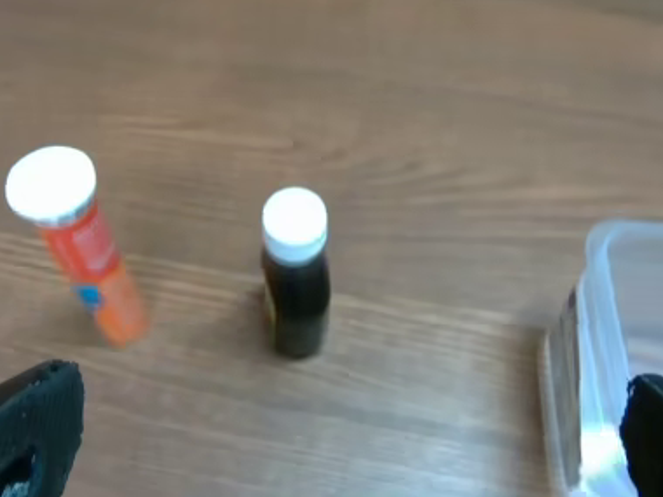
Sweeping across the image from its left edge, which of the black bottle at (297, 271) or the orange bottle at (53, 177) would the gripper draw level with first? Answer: The orange bottle.
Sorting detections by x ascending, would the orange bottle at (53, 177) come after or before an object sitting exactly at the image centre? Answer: Before.
